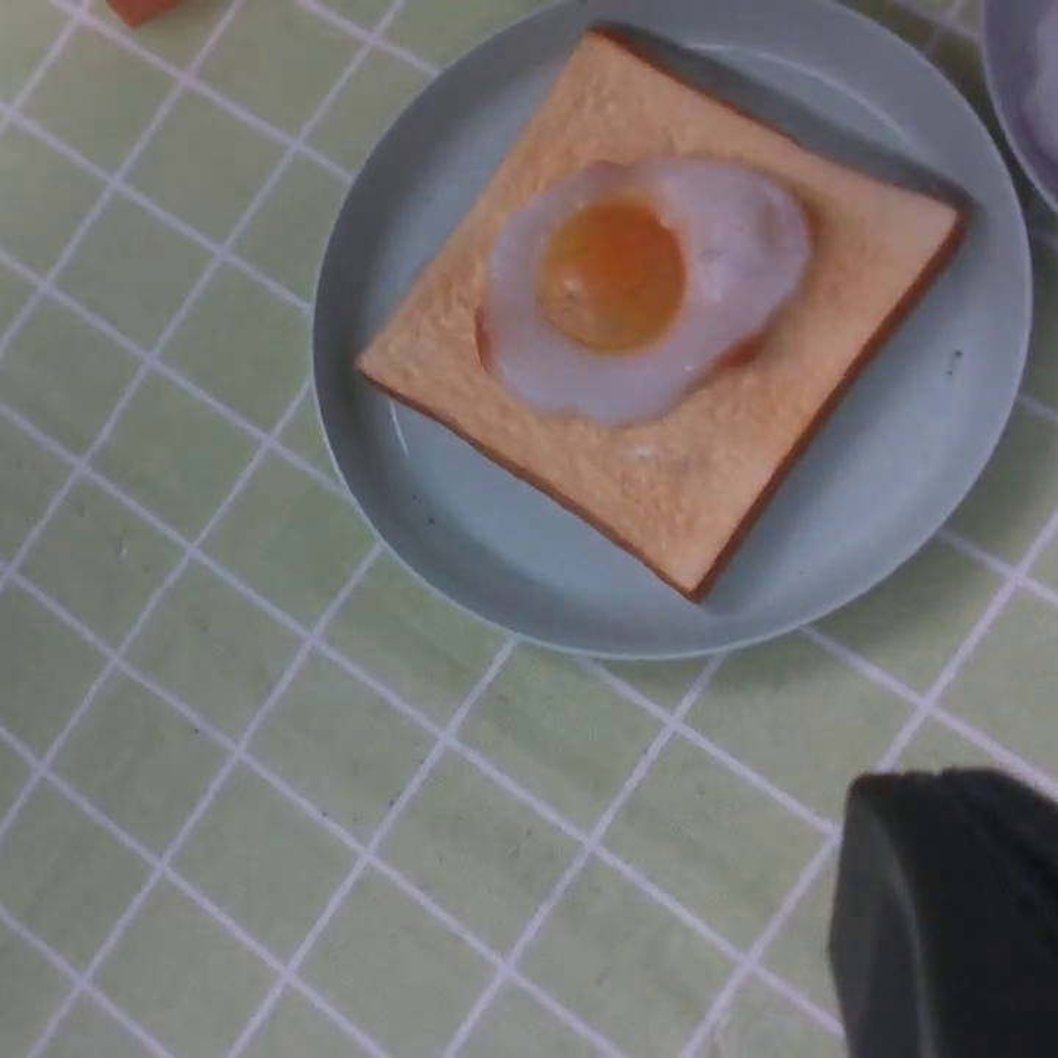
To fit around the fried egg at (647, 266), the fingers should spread 3.4in.
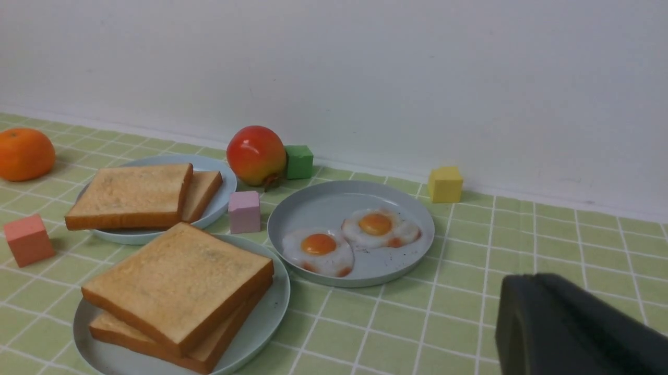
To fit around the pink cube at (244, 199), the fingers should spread 1.4in.
